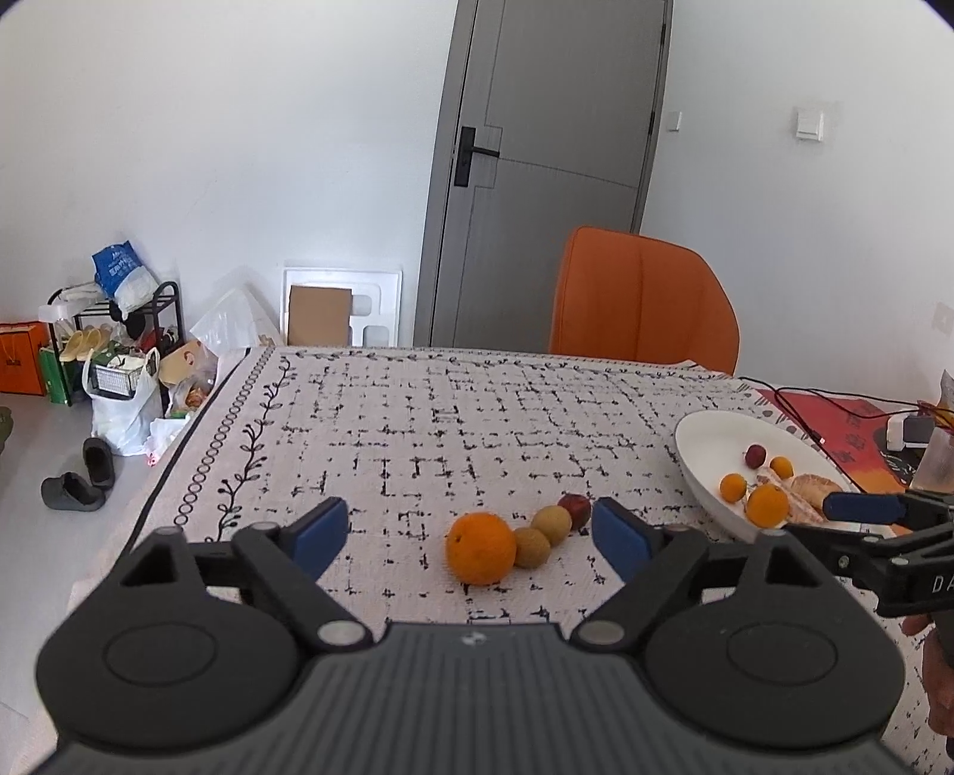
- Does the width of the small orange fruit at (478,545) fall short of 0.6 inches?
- nope
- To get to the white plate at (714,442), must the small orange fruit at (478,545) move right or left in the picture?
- right
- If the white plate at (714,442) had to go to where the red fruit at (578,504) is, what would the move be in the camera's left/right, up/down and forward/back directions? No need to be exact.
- left by 7 inches, then down by 1 inch, then back by 4 inches
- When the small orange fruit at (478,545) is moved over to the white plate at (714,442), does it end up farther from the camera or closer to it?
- farther
